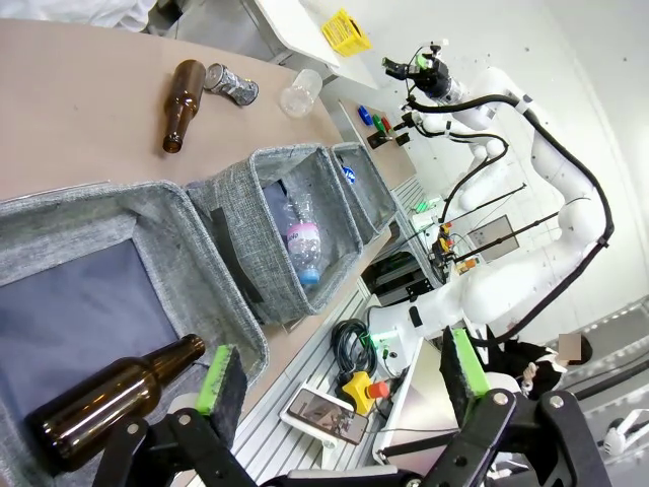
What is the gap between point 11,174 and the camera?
257 millimetres

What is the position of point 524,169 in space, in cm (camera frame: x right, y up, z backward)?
(177.1, 70.6, -288.5)

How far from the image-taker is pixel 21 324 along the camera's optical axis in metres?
0.228

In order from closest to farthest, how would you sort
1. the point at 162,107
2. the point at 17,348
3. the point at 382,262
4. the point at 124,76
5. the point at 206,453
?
the point at 206,453, the point at 17,348, the point at 124,76, the point at 162,107, the point at 382,262

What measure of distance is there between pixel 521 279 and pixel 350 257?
1.457ft

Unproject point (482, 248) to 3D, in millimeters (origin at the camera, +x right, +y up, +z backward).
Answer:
(1056, 10, -2324)

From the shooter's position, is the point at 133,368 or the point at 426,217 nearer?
the point at 133,368

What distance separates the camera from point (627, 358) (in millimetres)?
2437

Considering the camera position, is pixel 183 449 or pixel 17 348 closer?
pixel 183 449

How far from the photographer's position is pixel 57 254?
10.95 inches

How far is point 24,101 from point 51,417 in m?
0.328

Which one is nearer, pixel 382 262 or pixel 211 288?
pixel 211 288

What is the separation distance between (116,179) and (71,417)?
275mm

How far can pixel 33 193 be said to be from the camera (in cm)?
27.7

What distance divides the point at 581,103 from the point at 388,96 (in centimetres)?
178.7

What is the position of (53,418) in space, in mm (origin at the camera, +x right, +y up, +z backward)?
(-195, -121, -191)

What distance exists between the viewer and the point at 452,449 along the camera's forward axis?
0.247 ft

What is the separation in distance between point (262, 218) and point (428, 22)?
3.190 metres

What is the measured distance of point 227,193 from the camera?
1.391 ft

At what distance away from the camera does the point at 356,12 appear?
289.2 centimetres

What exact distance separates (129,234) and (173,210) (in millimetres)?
58

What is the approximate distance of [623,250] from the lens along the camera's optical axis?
2762 millimetres

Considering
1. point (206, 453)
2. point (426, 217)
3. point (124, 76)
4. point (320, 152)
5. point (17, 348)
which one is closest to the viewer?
point (206, 453)
